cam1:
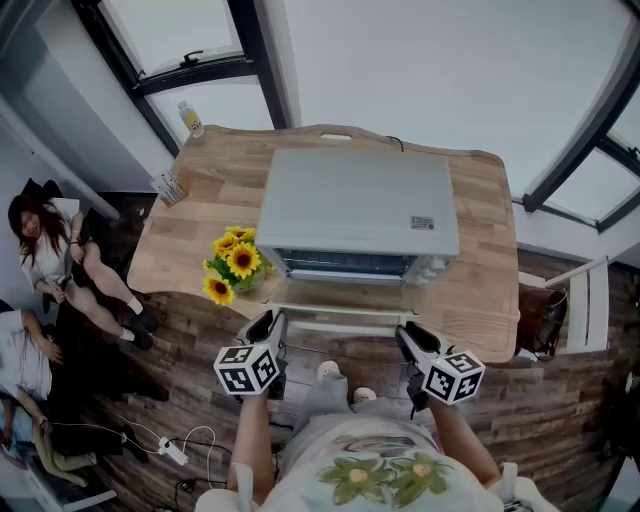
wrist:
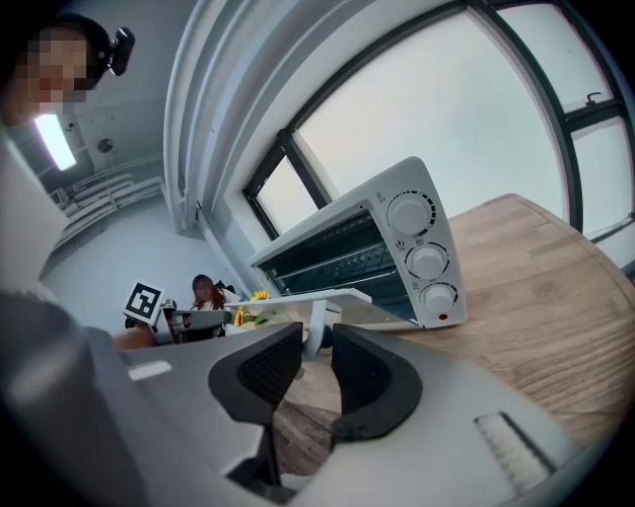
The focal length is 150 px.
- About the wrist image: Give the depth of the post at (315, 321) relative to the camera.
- 11.0 centimeters
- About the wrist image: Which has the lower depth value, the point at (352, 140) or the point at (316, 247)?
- the point at (316, 247)
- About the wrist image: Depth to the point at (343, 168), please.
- 100.0 centimeters
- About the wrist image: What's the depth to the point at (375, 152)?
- 82.3 centimeters
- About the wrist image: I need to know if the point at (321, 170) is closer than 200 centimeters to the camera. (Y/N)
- Y
